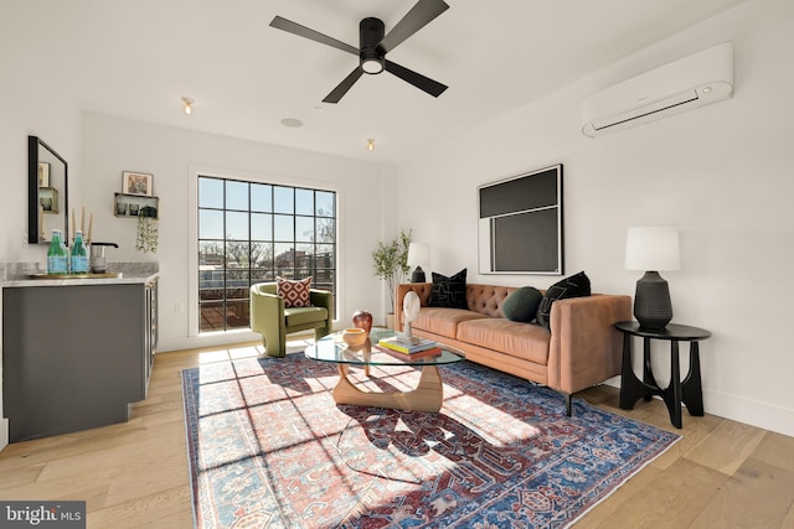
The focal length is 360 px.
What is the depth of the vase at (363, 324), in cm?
272.1
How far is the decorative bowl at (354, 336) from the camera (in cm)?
242.4
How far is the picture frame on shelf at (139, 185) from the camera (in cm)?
405.9
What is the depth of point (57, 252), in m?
2.42
